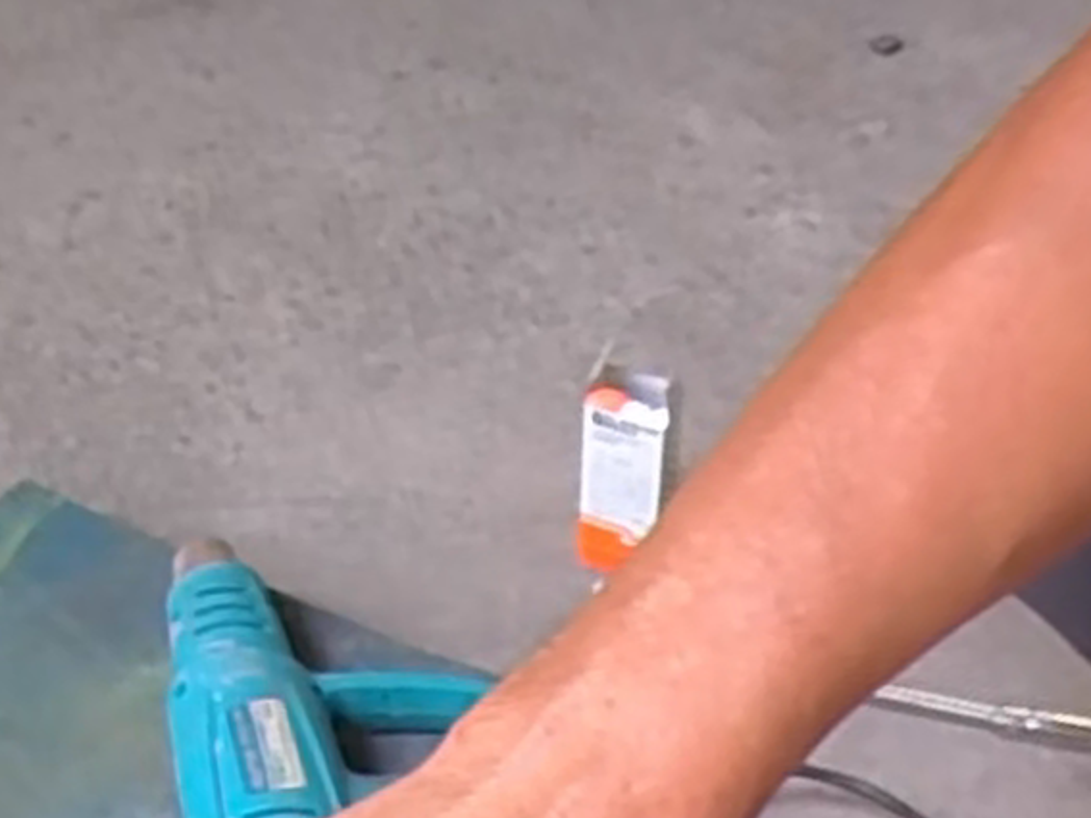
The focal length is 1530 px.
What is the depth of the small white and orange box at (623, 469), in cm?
82.8
